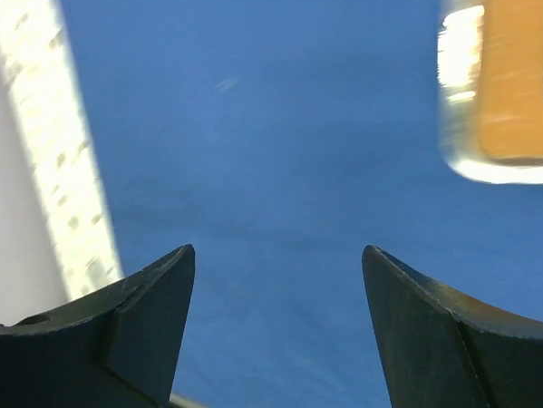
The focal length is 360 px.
### Work out how far pixel (482, 164) is from the camera's viewpoint. Reply in plain English.
25.8 cm or so.

### How far does the camera sit from pixel (390, 346)? Reply in plain English.
It's roughly 11.1 cm from the lens.

### how much deeper in the frame is pixel (282, 168) than pixel (518, 274)
Reply in plain English.
7.5 cm farther.

### How far away does pixel (209, 218) sit from the point where this was shot? Reply in plain English.
Depth: 41.3 cm.

### Checking: how far is pixel (210, 109) from my camera right now? Reply in plain English.
About 36.5 cm from the camera.

